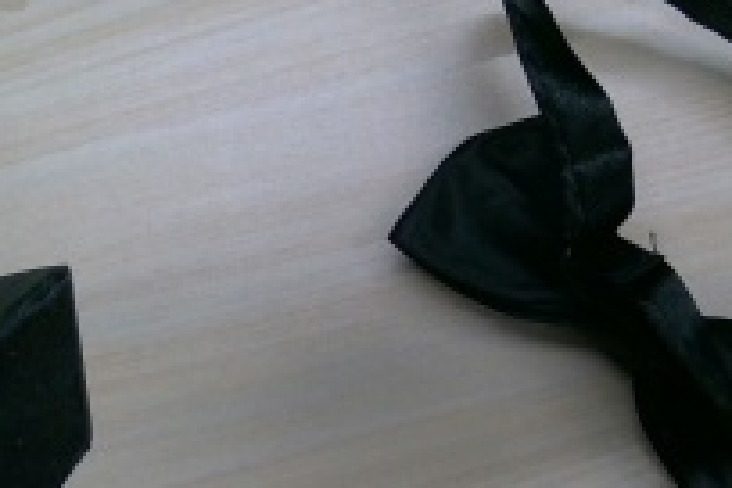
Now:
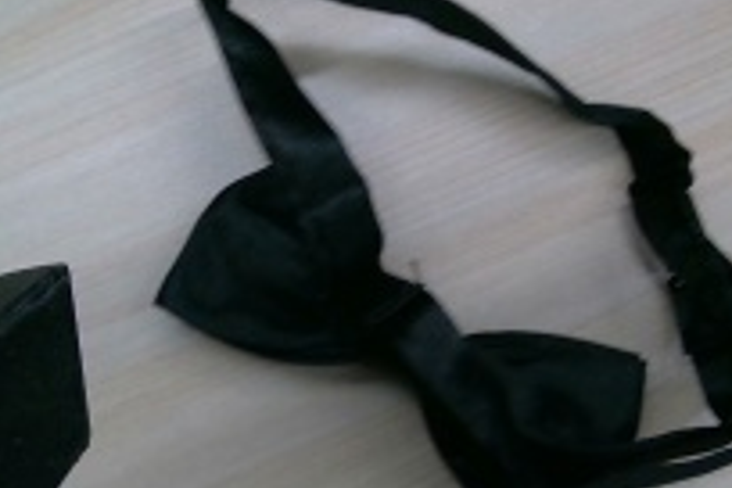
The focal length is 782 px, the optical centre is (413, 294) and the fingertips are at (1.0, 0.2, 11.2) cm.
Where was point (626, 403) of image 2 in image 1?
out of view
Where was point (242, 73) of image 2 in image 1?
[521, 27]
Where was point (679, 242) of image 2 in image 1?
out of view
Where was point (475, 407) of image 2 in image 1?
[712, 376]
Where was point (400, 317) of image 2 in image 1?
[642, 282]
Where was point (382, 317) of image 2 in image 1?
[626, 279]
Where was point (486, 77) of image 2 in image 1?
[722, 70]
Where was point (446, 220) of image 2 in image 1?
[671, 203]
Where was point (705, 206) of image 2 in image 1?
out of view
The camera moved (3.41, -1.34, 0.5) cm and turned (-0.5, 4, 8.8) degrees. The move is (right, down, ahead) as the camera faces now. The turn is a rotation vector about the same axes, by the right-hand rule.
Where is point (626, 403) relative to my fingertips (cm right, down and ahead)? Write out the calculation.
Same point in image 1: out of view, so can't triangulate
Estimated depth ≈ 16.2 cm
Right of the camera = (x - centre x) * depth / focal length = (626 - 413) * 16.2 / 782 = 4.4 cm
Down from the camera = (y - centre y) * depth / focal length = (403 - 294) * 16.2 / 782 = 2.3 cm
From the fingertips = (right, down, depth) - fingertips = (4.4, 2.3, 16.2) - (1.0, 0.2, 11.2) = (3.4, 2.1, 5.0) cm
Between the fingers? no
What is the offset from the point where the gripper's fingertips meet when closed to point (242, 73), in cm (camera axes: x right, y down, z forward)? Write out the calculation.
Same point in image 1: (521, 27)
Lens distortion: small
Corrected for the turn = (521, 27) rotated by (0.5, -4, -8.8) degrees = (424, 12)
Disparity in x = 424 - 242 = 182 px
Pixels from centre = 424 - 413 = 11 px
Depth = (focal length * move right - pixels from centre * move ahead) / disparity = (782 * 3.41 - 11 * 0.5) / 182 = (2666.62 - 5.5) / 182 = 2661.12 / 182 = 14.6 cm
Right of the camera = (x - centre x) * depth / focal length = (242 - 413) * 14.6 / 782 = -3.2 cm
Down from the camera = (y - centre y) * depth / focal length = (73 - 294) * 14.6 / 782 = -4.1 cm
From the fingertips = (right, down, depth) - fingertips = (-3.2, -4.1, 14.6) - (1.0, 0.2, 11.2) = (-4.2, -4.3, 3.4) cm
Between the fingers? no
